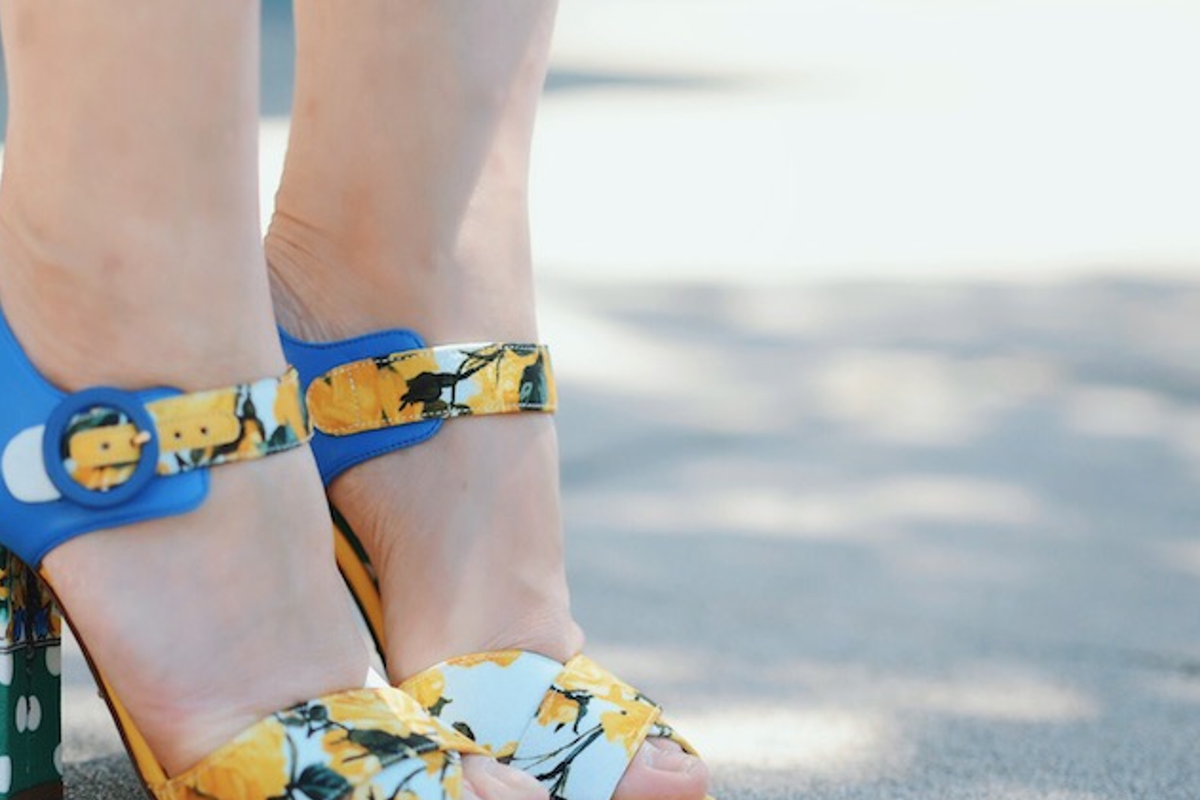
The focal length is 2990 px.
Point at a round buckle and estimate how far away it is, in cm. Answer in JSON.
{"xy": [101, 445], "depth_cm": 79.3}
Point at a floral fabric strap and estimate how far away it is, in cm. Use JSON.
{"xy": [324, 774], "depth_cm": 79.6}
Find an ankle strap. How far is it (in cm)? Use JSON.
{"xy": [94, 434], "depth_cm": 79.3}
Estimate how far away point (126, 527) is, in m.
0.80
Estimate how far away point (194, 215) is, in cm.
80.0
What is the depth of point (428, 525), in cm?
88.1
